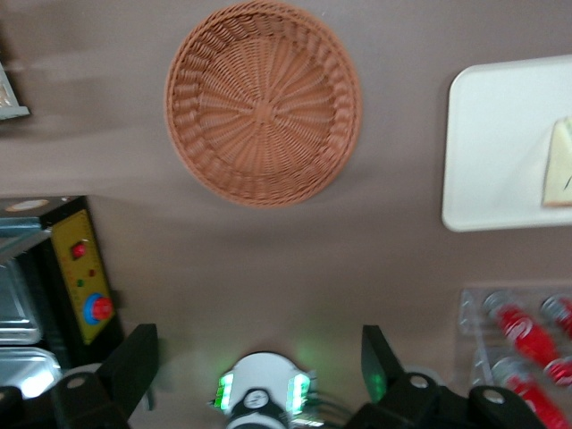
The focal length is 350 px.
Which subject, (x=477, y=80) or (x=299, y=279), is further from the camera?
(x=299, y=279)

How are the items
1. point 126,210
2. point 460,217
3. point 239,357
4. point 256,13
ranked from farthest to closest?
point 239,357
point 126,210
point 460,217
point 256,13

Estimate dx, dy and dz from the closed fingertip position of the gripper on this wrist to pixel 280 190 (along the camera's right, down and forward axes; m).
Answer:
(-0.001, -0.099, 0.409)

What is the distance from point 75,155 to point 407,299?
2.202ft

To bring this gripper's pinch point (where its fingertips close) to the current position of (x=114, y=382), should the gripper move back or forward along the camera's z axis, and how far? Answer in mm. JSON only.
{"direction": "back", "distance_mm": 51}

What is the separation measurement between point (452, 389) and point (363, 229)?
1.415 feet

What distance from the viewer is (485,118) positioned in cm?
54.1

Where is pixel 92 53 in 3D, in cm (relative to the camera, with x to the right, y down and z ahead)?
(-31.3, -26.5, 54.9)

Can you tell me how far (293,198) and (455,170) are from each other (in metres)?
0.274

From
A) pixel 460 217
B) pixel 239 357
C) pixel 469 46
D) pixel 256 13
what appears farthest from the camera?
pixel 239 357

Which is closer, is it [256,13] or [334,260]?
[256,13]

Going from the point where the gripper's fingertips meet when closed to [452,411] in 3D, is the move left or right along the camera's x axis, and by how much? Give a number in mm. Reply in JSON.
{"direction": "right", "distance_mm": 59}

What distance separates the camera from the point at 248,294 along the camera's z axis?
0.693 meters

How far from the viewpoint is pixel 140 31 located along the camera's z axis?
53.3 cm

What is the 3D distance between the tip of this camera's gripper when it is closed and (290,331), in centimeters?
58.3

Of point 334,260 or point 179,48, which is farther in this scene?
point 334,260

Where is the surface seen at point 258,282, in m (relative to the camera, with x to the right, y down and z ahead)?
(-0.058, 0.125, 0.681)

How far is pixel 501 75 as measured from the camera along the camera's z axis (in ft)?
1.702

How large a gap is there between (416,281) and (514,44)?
0.414m

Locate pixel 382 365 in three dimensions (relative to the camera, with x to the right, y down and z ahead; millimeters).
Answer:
(31, 49, 115)

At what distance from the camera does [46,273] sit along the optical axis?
55.9 centimetres

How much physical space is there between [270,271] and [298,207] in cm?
14.1

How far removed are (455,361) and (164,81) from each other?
2.535 feet

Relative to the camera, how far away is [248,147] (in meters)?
0.576

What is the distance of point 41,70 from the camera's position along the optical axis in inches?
22.20

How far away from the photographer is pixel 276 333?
0.723 meters

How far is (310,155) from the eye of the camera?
569mm
